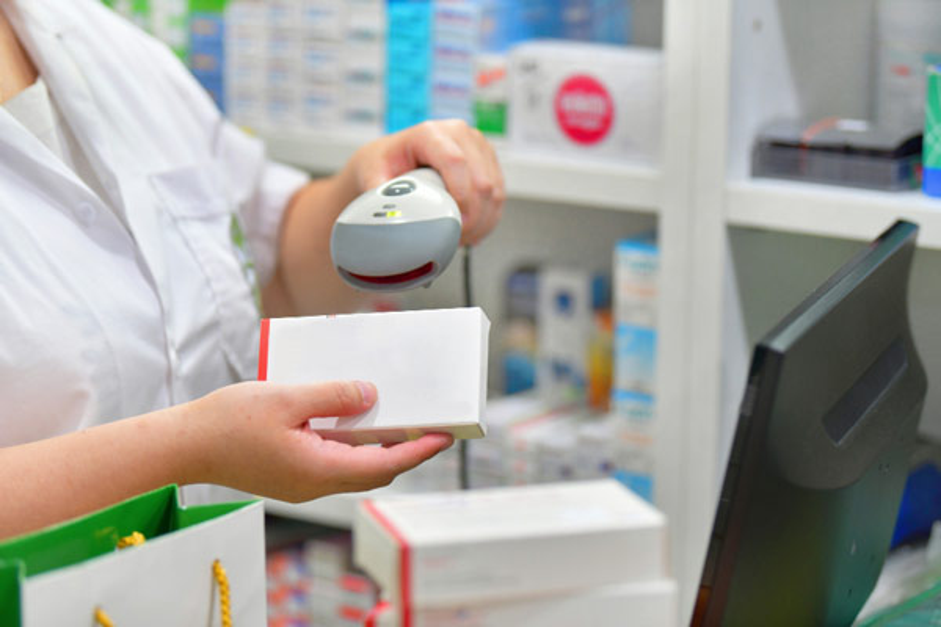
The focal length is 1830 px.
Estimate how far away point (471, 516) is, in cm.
230.0
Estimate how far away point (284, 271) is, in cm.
215.2
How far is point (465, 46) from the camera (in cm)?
251.4
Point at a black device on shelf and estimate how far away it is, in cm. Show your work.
Position in the image: (839, 154)
Opposite edges: (755, 148), (921, 159)
Size in the image = √((921 − 755)² + (159 − 148)²) = 166 px
Actual size ≈ 20.0 cm
Distance = focal length × actual size / size in the image = 1830 × 20.0 / 166 = 220.5 cm
